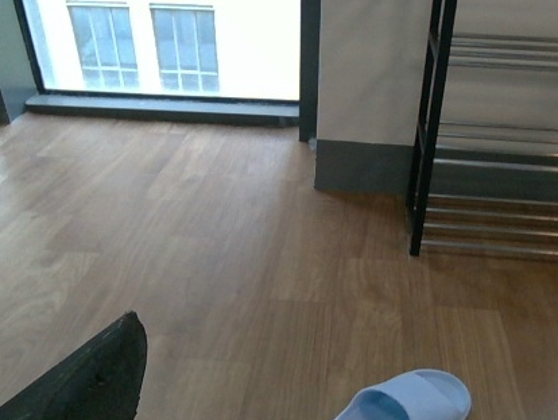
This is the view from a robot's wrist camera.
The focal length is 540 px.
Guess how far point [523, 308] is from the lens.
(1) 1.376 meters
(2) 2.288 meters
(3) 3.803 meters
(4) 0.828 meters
(4) 0.828 meters
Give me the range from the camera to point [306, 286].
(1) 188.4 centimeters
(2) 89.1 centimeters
(2) 89.1 centimeters
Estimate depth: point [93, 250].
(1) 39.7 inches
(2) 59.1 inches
(1) 39.7 inches
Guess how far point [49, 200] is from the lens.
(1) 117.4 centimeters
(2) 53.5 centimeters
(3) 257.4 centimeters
(1) 117.4 centimeters
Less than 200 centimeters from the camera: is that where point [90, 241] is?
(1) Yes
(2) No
(1) Yes
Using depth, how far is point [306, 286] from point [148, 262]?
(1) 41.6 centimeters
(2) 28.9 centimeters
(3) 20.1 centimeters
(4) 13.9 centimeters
(2) 28.9 centimeters
